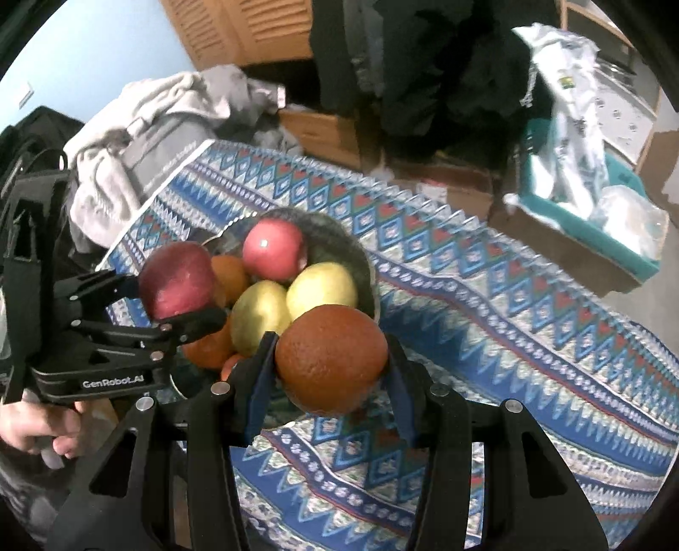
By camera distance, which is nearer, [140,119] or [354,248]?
[354,248]

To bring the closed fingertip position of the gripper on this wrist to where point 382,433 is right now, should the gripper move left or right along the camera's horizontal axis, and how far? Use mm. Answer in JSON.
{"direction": "right", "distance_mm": 43}

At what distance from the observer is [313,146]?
0.851 meters

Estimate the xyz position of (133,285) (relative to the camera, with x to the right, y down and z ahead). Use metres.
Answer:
(-0.159, 0.009, 0.170)

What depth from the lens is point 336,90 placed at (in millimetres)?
479

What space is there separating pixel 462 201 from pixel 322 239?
460 millimetres

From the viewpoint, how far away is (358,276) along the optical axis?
23.5 centimetres

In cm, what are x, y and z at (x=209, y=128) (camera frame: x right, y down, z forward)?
(-28.0, -34.3, 50.0)

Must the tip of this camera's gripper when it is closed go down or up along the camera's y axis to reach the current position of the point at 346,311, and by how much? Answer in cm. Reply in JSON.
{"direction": "up", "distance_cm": 2.1}

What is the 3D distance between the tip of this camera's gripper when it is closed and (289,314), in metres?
0.118

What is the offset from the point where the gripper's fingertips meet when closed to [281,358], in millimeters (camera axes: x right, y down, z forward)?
(-20, -3, -30)

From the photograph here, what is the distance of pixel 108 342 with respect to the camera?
101 mm

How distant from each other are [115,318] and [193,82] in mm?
526

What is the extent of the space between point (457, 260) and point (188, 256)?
0.768 feet

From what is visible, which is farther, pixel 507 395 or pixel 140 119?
pixel 140 119

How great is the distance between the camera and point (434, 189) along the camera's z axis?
0.575 meters

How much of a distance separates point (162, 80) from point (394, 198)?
610 millimetres

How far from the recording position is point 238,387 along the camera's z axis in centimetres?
8.0

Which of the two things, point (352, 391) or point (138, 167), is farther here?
point (138, 167)

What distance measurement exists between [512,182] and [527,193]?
0.291 ft

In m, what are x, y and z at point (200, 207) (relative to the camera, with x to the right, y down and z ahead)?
(-0.223, -0.116, 0.408)

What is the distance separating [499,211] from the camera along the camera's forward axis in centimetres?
44.8

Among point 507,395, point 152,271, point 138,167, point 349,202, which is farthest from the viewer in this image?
point 138,167

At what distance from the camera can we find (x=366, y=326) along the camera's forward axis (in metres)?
0.102

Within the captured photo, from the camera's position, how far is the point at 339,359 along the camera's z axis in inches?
3.61

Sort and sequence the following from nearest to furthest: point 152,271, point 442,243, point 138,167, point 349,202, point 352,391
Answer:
point 352,391, point 152,271, point 442,243, point 349,202, point 138,167

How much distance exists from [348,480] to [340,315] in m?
0.167
